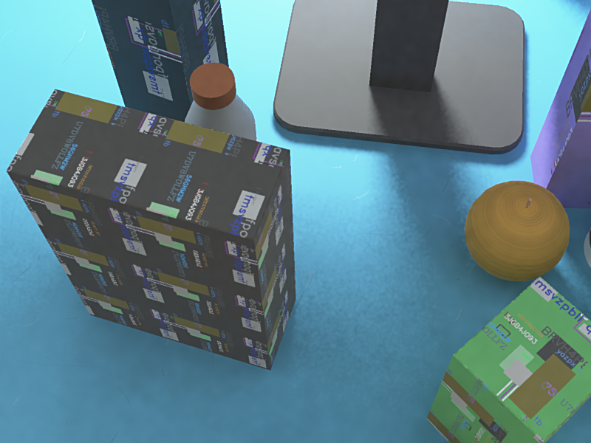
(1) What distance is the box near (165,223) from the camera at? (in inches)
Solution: 17.9
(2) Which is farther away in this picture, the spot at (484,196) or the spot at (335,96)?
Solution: spot at (335,96)
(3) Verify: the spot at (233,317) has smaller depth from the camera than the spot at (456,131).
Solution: yep
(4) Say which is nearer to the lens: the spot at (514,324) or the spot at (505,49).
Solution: spot at (514,324)
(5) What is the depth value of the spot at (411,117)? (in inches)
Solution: 28.3
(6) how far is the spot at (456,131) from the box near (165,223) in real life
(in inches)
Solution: 13.4
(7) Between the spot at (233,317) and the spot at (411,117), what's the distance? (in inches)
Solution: 10.7
